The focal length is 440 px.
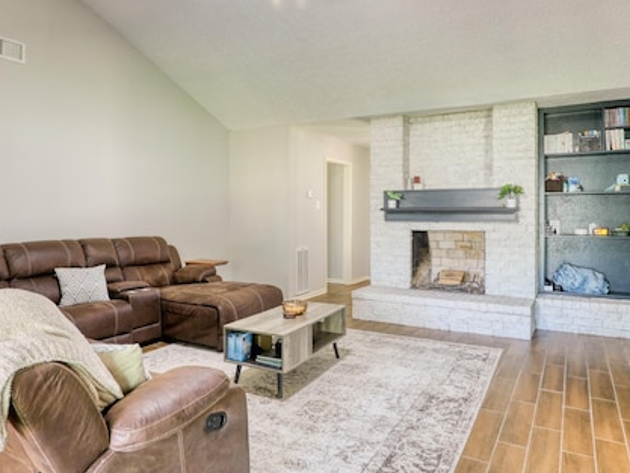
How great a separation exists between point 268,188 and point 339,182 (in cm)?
194

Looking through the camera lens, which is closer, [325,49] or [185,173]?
[325,49]

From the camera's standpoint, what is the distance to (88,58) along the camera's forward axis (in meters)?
4.66

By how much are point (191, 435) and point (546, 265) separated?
15.2 ft

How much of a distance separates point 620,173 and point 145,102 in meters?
5.41

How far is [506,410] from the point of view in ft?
9.18

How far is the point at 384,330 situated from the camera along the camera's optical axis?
467cm

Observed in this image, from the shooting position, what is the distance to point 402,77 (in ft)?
14.9

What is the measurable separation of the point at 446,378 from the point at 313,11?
3297 millimetres

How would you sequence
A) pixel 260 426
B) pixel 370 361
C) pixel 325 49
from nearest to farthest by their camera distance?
pixel 260 426 < pixel 370 361 < pixel 325 49

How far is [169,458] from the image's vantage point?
154 centimetres

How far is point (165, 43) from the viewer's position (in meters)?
4.89

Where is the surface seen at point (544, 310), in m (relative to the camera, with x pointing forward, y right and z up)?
(4.62, 2.39, -0.76)

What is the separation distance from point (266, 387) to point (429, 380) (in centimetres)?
118

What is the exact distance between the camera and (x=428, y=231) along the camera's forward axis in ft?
17.9

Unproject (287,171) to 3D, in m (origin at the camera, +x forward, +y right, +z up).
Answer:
(6.00, -0.37, 0.89)

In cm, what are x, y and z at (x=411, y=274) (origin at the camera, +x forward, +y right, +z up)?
(532, 116, -44)

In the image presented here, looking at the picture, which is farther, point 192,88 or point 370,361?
point 192,88

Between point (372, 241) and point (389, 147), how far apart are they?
3.81 ft

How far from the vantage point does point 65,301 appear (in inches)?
154

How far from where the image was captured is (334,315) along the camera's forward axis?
3715 mm

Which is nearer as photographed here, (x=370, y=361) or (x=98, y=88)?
(x=370, y=361)

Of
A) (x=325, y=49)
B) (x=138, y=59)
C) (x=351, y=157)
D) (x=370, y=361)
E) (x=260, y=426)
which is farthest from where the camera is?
(x=351, y=157)
